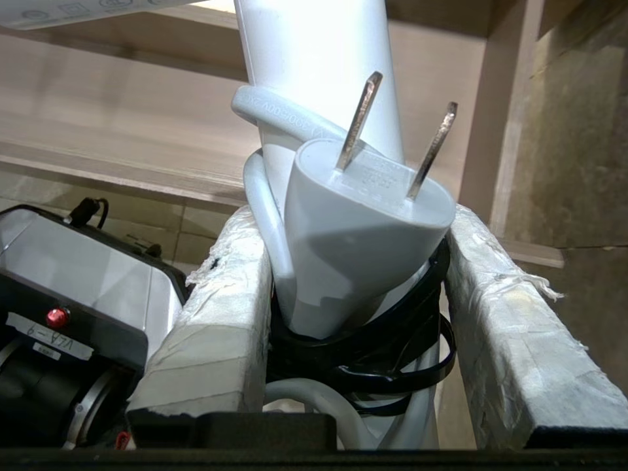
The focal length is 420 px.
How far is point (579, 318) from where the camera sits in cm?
46.9

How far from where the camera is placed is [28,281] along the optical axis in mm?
590

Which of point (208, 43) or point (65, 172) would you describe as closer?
point (65, 172)

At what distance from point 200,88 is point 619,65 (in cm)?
52.6

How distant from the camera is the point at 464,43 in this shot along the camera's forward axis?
0.597 m

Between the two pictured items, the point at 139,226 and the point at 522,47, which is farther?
the point at 139,226

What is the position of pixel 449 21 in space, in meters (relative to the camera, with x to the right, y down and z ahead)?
(0.192, -0.306, 0.598)

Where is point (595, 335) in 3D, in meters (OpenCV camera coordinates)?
(0.299, 0.107, 0.440)

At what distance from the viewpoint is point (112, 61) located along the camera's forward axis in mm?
590

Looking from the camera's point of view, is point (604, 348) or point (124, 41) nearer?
point (604, 348)

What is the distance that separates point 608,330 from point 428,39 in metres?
0.437

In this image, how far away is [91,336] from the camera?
1.934 ft

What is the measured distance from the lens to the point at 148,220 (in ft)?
2.739

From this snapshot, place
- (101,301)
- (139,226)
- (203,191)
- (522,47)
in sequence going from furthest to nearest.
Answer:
(139,226) > (101,301) > (522,47) > (203,191)

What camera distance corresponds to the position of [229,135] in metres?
0.592

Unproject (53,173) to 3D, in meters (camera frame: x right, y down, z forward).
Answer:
(-0.241, -0.058, 0.392)

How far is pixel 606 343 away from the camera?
42.2 cm

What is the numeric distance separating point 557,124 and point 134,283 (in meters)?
0.636

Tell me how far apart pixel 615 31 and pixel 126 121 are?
25.06 inches

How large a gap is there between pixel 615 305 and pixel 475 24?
1.377 ft

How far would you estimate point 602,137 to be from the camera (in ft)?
1.604

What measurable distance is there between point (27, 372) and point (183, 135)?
1.367ft

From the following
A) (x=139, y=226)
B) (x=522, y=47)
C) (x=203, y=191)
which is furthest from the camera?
(x=139, y=226)
